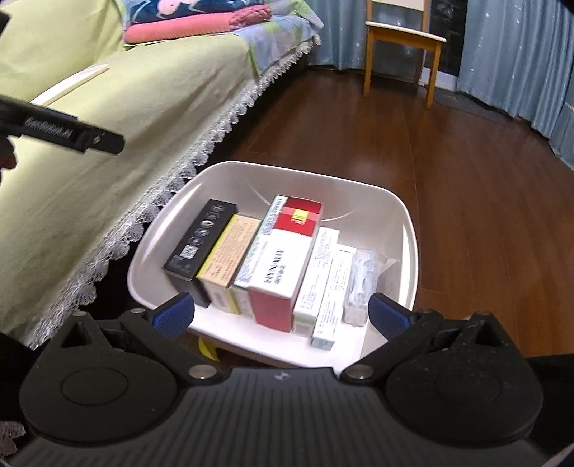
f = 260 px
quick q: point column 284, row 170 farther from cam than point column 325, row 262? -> Yes
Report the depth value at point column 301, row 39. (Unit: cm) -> 122.0 centimetres
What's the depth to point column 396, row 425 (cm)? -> 3.8 centimetres
